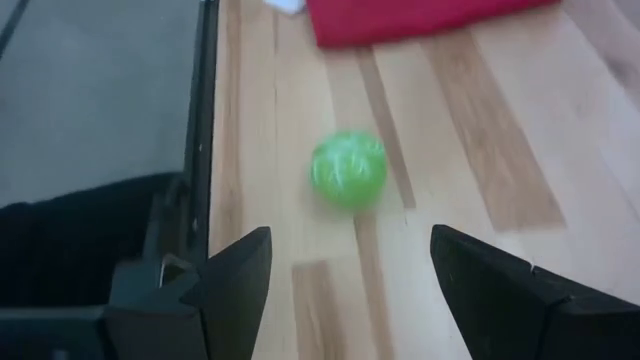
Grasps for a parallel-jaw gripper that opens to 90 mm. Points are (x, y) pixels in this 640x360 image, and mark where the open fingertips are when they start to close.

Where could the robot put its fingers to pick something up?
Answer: [[296, 182], [400, 182]]

